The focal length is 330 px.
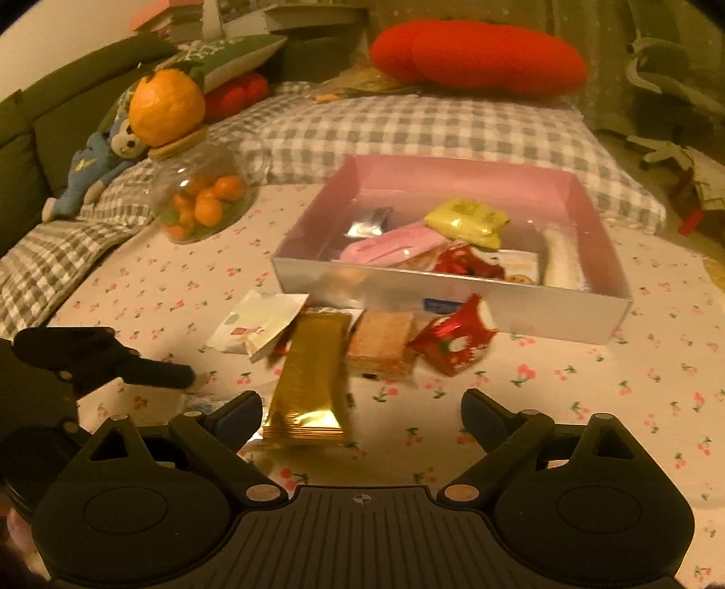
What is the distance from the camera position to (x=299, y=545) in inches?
1.71

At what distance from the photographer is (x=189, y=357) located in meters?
0.25

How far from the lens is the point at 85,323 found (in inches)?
11.95

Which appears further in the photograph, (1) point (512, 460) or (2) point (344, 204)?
(2) point (344, 204)

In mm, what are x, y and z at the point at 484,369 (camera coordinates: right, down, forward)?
(76, 36, 202)

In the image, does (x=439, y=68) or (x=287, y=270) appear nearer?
(x=287, y=270)

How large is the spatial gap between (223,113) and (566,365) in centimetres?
77.4

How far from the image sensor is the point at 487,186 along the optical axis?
13.19 inches

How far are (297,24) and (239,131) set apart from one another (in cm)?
109.0

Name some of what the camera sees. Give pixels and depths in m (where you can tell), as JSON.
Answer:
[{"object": "pink-lined silver box", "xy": [453, 308]}, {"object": "white packet", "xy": [256, 326], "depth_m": 0.226}, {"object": "red wrapper", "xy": [453, 345], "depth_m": 0.174}, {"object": "checked pillow", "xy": [429, 132], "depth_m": 0.353}, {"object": "wafer", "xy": [382, 346], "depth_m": 0.196}, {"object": "stuffed monkey", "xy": [95, 168], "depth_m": 0.484}]

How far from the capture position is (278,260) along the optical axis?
233 millimetres

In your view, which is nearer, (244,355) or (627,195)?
(244,355)

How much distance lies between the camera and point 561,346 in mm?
203

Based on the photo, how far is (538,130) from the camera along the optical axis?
12.61 inches

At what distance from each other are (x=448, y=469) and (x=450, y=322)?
0.258ft

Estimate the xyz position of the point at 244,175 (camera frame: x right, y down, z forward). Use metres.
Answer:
(-0.157, -0.179, 0.398)

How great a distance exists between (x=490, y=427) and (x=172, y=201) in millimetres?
408

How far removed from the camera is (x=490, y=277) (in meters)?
0.21
